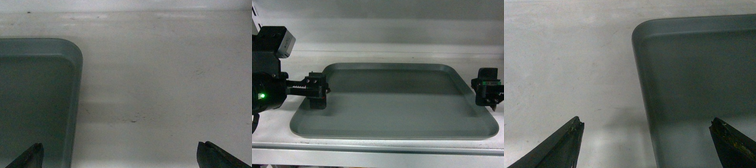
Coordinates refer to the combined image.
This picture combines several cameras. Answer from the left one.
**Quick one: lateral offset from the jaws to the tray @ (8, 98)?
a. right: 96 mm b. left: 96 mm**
b.

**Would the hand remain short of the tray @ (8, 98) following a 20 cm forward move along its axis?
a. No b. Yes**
a.

